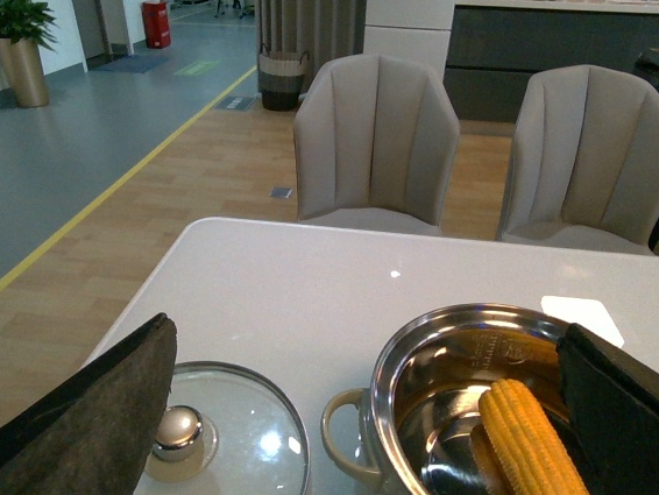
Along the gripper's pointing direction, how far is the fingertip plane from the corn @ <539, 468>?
~0.119 m
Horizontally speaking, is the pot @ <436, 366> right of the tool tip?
yes
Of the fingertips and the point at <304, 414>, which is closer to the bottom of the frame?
the point at <304, 414>
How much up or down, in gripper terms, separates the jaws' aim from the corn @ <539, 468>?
down: 0.231 m
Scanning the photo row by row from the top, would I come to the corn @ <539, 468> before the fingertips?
no
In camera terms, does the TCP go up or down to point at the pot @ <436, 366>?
down
